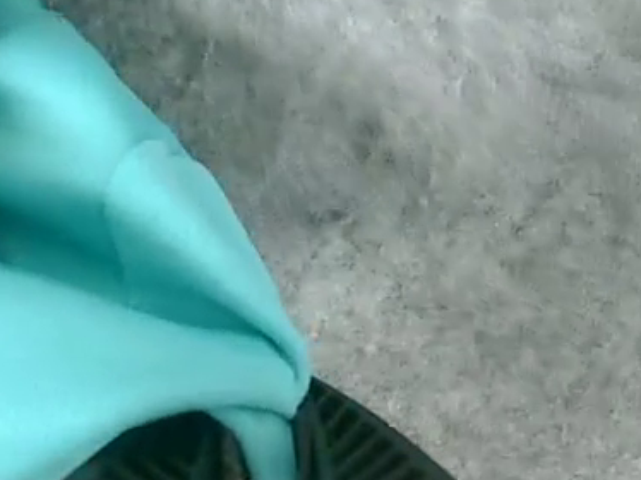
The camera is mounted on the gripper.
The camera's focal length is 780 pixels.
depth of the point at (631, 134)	21 cm
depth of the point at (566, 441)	23 cm
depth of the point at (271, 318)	12 cm
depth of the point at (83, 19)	18 cm
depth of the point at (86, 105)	14 cm
